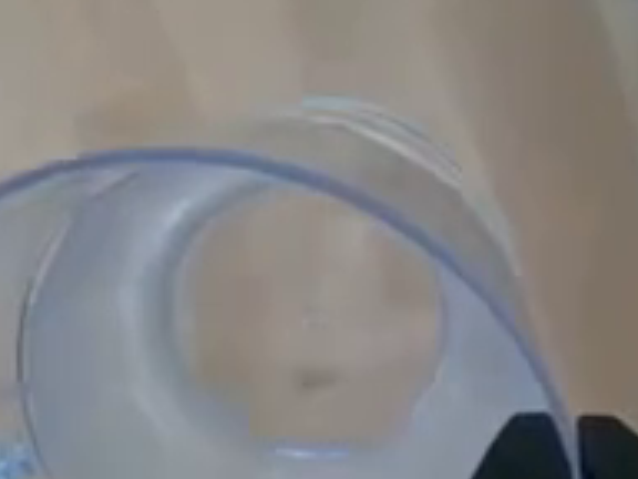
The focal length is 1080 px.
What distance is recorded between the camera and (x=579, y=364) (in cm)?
39.3

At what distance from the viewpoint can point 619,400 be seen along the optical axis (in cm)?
39.0

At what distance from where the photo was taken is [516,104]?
408 millimetres

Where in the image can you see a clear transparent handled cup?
[197,370]

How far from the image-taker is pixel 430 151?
41.0 cm

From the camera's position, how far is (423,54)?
416 millimetres

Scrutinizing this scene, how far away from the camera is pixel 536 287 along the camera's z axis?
0.40 metres

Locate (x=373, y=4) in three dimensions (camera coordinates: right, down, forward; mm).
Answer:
(23, -90, 421)

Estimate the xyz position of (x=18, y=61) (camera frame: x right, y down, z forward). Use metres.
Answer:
(-0.114, -0.068, 0.439)

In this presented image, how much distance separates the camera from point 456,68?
414mm

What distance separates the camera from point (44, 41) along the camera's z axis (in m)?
0.44
